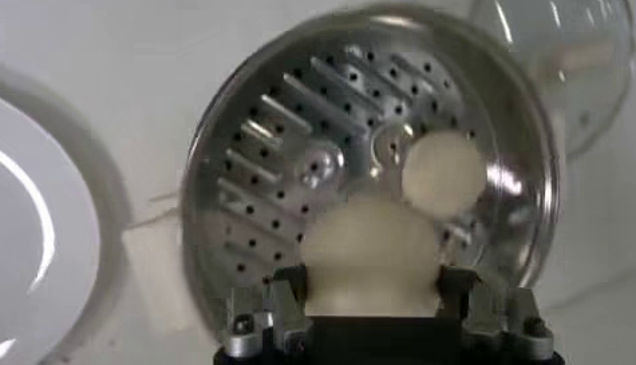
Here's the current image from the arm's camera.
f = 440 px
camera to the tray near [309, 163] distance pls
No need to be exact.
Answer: About 37 cm.
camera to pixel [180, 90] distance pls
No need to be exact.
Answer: About 47 cm.
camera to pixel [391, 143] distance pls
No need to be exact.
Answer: About 39 cm.
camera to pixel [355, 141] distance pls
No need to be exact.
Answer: About 38 cm.
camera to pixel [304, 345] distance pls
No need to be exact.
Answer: About 15 cm.
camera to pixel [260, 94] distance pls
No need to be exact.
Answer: About 35 cm.
